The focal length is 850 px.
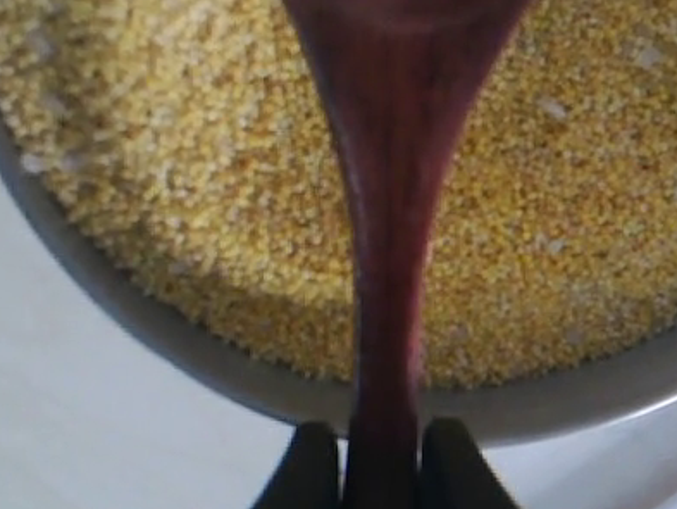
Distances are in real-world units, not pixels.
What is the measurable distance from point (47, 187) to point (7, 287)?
78 mm

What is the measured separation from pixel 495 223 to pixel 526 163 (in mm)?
11

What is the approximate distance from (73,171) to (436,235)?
5.7 cm

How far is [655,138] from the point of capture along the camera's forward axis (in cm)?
14.0

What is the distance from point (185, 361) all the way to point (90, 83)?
0.04 meters

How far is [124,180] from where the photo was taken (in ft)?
0.40

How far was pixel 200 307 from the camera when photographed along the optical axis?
13.6 cm

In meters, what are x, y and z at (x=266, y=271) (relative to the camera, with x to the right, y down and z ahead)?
(-0.011, 0.003, 0.133)

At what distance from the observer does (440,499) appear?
0.314 ft

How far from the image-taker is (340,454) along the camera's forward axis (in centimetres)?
11.7

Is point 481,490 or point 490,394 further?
point 490,394

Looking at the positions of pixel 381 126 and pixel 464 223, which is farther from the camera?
pixel 464 223

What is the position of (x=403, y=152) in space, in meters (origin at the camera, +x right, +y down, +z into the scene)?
(0.008, -0.012, 0.100)

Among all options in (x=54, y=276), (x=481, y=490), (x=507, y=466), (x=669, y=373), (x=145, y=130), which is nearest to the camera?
(x=481, y=490)

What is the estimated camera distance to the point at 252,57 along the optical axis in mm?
126

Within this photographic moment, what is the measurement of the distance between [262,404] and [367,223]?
4.2 centimetres

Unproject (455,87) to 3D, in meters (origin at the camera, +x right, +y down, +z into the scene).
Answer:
(0.014, -0.020, 0.100)

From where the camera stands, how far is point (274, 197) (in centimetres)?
13.2

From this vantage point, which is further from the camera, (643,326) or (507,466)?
(507,466)

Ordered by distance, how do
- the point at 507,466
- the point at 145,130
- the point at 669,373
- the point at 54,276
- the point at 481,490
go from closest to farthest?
the point at 481,490
the point at 145,130
the point at 669,373
the point at 54,276
the point at 507,466

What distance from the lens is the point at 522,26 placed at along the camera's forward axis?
0.442 feet

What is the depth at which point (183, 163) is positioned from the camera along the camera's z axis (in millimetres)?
124

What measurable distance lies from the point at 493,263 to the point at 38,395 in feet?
0.39
